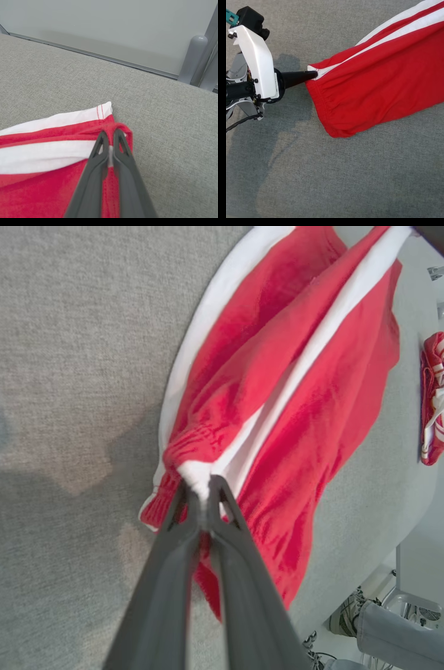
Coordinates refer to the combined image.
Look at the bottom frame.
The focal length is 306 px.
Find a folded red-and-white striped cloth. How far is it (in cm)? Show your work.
Location: (442, 395)
Endpoints: (441, 332), (441, 454)
Apparent span = 454 - 332 = 122 px
Physical span ≈ 18.3 cm
Distance from the camera = focal length * physical span / apparent span = 306 * 18.3 / 122 = 45.9 cm
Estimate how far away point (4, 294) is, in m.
0.116
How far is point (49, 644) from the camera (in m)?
0.133
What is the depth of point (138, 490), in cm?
15.4
